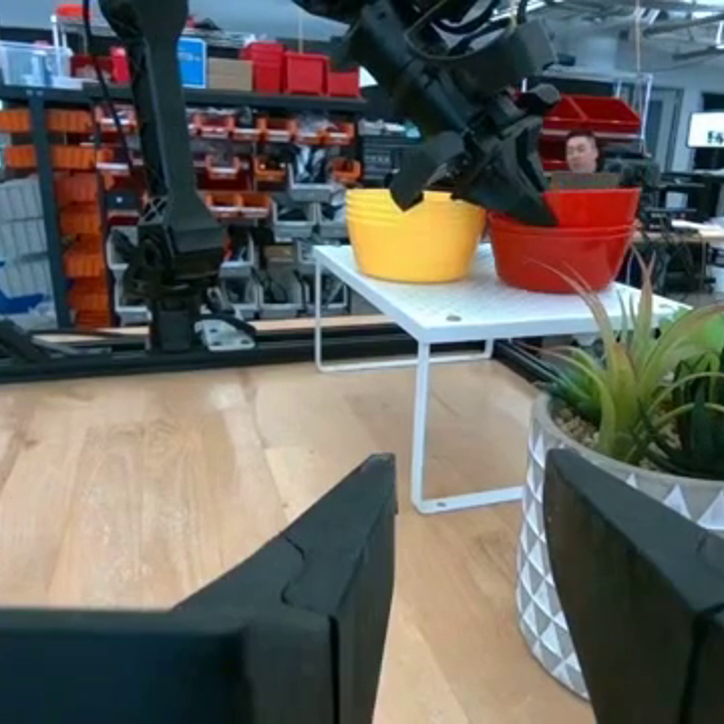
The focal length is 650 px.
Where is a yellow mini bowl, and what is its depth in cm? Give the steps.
Pixel: (413, 248)
Edges: (349, 234), (477, 239)
Apparent span = √((477 − 349)² + (239 − 234)²) = 128 px
Physical span ≈ 10.5 cm
Distance = focal length × physical span / apparent span = 650 × 10.5 / 128 = 53.3 cm
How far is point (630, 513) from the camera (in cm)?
8.0
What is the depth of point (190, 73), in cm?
204.9
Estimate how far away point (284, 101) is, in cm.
211.5
